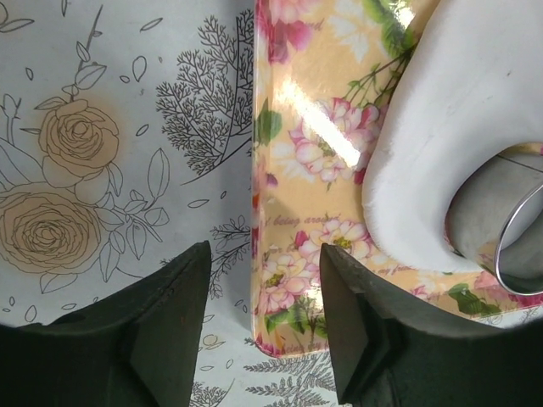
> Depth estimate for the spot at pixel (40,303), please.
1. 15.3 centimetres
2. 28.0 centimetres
1.
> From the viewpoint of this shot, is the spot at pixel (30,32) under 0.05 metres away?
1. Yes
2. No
2.
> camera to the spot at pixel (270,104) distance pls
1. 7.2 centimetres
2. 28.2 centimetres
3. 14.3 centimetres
3.
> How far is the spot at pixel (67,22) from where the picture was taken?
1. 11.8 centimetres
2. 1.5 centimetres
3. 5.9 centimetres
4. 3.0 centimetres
1.
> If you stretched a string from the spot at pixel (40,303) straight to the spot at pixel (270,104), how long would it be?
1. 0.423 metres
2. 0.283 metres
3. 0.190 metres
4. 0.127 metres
4.
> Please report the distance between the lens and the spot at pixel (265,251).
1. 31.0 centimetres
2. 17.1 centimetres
2.
